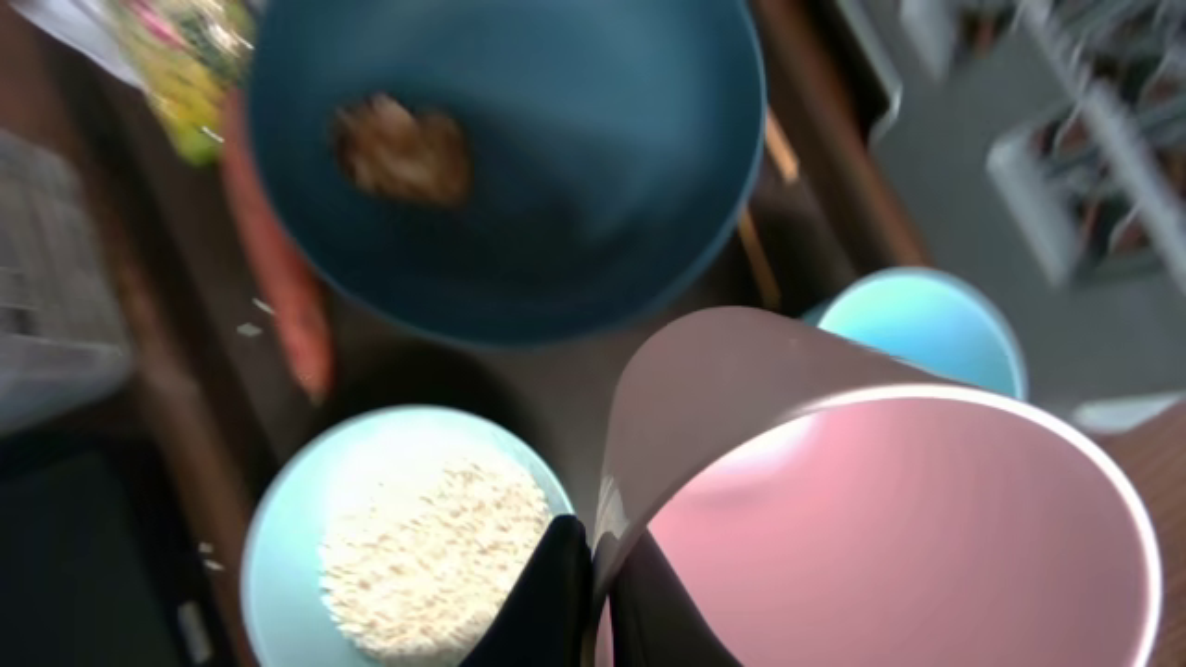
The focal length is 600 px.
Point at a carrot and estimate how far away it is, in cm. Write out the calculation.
Pixel: (282, 271)
Edges: (222, 113), (328, 390)
Apparent span = √((328 - 222)² + (390 - 113)²) = 297 px
Real span ≈ 12.4 cm
Depth = focal length × real span / apparent span = 600 × 12.4 / 297 = 25.1 cm
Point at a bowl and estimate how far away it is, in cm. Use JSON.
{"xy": [599, 91], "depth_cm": 27.9}
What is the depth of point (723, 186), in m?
0.247
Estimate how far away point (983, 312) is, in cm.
20.0
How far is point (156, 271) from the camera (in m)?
0.258
